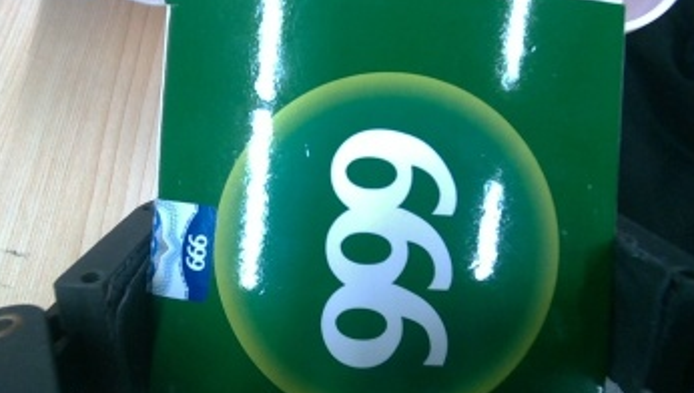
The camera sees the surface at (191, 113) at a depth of seventy-one millimetres.
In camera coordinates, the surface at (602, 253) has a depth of seventy-six millimetres.
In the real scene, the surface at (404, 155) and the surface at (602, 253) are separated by thirty-seven millimetres, point to point.
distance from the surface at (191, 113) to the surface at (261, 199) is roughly nineteen millimetres
